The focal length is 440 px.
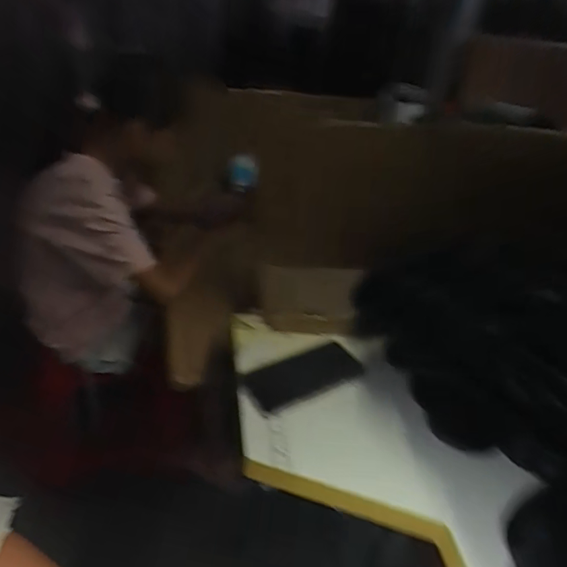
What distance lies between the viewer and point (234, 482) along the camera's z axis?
1059 millimetres

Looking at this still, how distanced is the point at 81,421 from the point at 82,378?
12.1 cm

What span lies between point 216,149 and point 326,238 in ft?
1.528

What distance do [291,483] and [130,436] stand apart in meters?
0.676

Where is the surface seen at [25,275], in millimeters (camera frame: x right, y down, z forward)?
(-505, -16, 858)

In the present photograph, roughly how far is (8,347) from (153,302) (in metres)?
0.325

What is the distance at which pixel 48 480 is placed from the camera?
104.2 centimetres

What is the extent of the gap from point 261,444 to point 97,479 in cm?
74.3

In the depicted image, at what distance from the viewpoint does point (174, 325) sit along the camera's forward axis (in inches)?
33.73

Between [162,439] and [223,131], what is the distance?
0.759 meters

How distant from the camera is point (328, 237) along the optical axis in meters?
1.433

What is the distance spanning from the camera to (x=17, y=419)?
3.320 feet

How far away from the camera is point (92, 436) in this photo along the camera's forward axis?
104.0cm

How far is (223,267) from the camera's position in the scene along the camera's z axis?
0.954m

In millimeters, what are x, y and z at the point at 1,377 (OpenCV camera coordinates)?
(-631, 210, 979)

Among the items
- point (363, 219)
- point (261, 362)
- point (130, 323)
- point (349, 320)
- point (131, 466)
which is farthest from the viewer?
point (363, 219)

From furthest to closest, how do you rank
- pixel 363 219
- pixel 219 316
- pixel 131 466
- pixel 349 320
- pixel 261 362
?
1. pixel 363 219
2. pixel 131 466
3. pixel 219 316
4. pixel 349 320
5. pixel 261 362

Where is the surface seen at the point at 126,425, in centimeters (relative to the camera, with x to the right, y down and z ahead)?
(-36.9, 33.4, 103.2)

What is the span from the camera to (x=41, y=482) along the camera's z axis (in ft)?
3.422

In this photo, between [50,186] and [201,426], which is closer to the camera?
[50,186]

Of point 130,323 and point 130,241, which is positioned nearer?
point 130,241

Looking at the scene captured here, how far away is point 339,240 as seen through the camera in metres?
1.376

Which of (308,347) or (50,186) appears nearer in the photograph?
(308,347)
